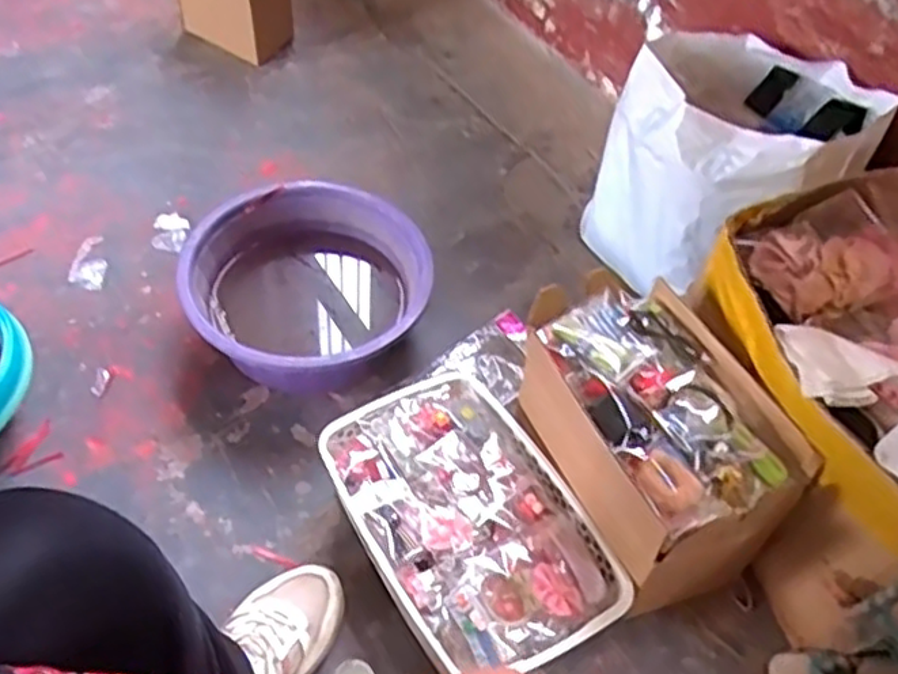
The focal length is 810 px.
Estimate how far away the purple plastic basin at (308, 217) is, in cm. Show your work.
Edges: (175, 281), (433, 281)
True span: about 31.2 cm
Span in pixels = 433 - 175 = 258 px
Distance from the camera = focal length * true span / span in pixels = 810 * 31.2 / 258 = 98.0 cm
